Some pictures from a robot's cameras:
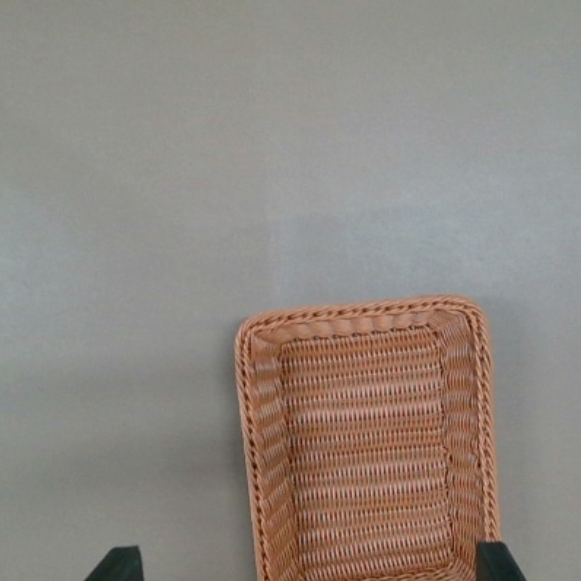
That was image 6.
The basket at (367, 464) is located forty-five centimetres from the end effector's fingertips.
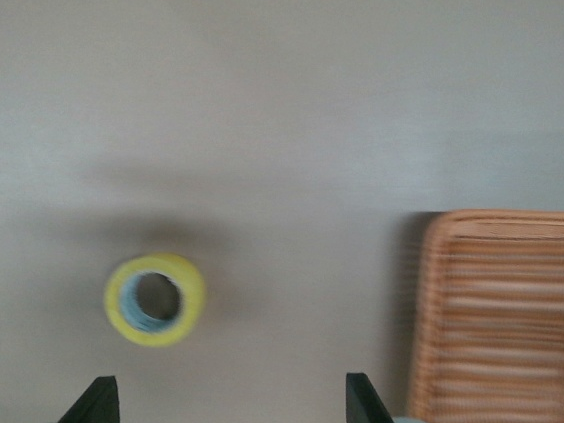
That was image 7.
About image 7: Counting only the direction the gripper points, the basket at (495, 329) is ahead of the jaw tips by thirty centimetres.
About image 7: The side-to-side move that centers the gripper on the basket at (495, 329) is thirty-one centimetres to the right.
